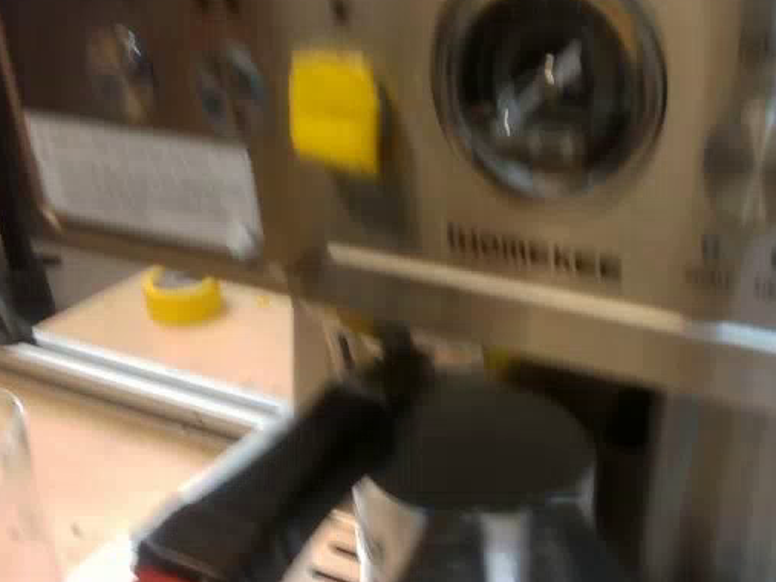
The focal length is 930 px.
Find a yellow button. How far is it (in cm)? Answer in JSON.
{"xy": [334, 91], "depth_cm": 20.1}
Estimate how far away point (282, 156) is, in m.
0.219
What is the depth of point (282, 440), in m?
0.230
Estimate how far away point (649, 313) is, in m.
0.201
